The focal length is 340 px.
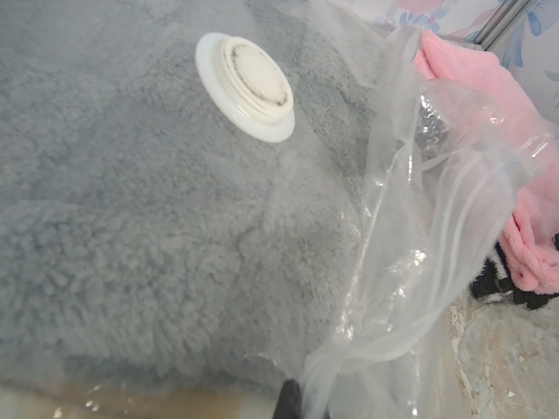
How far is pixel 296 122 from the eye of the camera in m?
0.175

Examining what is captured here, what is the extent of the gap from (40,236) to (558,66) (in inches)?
32.56

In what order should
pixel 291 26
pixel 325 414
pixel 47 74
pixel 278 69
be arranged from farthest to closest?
pixel 291 26 → pixel 278 69 → pixel 47 74 → pixel 325 414

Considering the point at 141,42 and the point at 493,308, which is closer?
the point at 141,42

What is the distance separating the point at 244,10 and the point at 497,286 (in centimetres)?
36.5

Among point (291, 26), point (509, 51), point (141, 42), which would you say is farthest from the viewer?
point (509, 51)

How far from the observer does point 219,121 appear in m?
0.147

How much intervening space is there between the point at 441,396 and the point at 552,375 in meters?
0.156

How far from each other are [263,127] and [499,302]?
0.361m

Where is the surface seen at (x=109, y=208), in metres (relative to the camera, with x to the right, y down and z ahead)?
(-0.052, -0.001, 0.108)

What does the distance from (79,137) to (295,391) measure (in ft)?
0.342

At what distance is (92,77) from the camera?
0.136 meters

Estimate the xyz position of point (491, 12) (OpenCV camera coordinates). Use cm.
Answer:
(43.9, -38.2, 65.9)

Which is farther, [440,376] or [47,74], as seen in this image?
[440,376]

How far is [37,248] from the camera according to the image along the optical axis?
0.096 m

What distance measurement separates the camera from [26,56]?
0.132 meters

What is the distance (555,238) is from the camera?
0.329 m

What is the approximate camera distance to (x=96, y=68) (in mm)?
139

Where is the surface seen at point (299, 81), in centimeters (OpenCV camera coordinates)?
(1.2, -6.8, 19.0)

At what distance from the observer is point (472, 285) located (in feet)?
1.206

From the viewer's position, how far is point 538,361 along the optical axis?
0.349 metres

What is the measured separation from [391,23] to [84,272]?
0.673 meters

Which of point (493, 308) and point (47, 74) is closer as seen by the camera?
point (47, 74)
